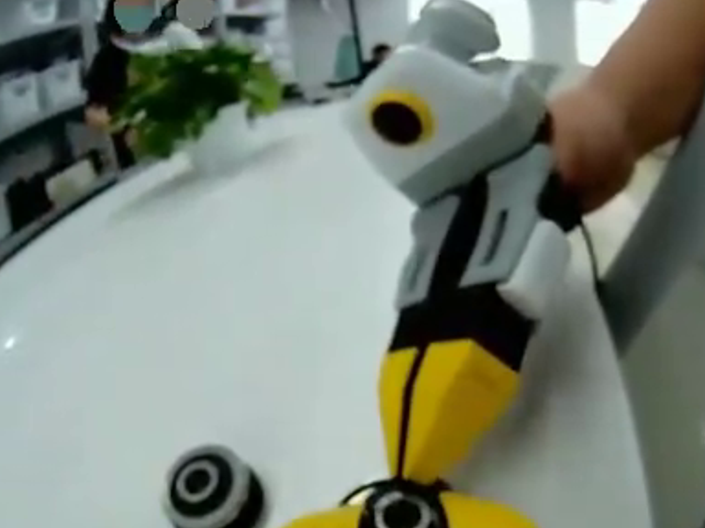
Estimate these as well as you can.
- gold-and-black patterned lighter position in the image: not visible
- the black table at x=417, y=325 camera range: not in the image
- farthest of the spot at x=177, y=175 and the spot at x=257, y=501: the spot at x=177, y=175
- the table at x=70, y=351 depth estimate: 28.0 cm
